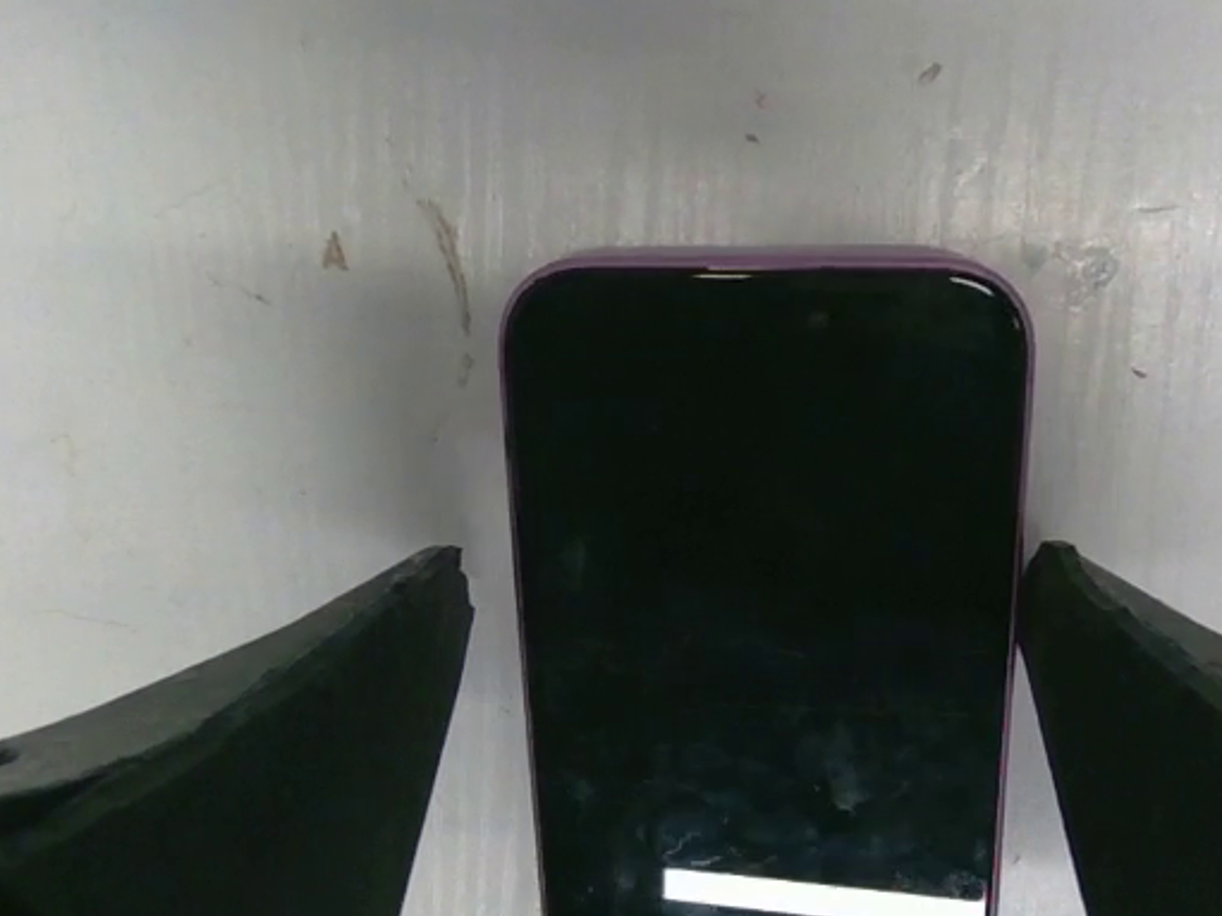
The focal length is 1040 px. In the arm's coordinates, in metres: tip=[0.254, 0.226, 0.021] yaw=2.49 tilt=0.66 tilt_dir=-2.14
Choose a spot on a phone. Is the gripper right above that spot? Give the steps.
Phone: pixel (768, 410)
Where the gripper would land: (750, 567)
Offset right in the picture ≈ 0.003 m
Offset up in the picture ≈ 0.024 m
Picture right, in the arm's axes = (cos(yaw), sin(yaw)) = (cos(2.49), sin(2.49)) = (-0.795, 0.606)
Picture up, in the arm's axes = (-sin(yaw), cos(yaw)) = (-0.606, -0.795)
Move = offset right × picture right + offset up × picture up = 0.003 × (-0.795, 0.606) + 0.024 × (-0.606, -0.795) = (-0.017, -0.017) m
Goal = tip + move = (0.254, 0.226) + (-0.017, -0.017) = (0.237, 0.209) m
Length of the move = √((-0.017)² + (-0.017)²) = 0.024 m
Lined up (within 0.02 m)? 0.024 ≥ 0.02, so no
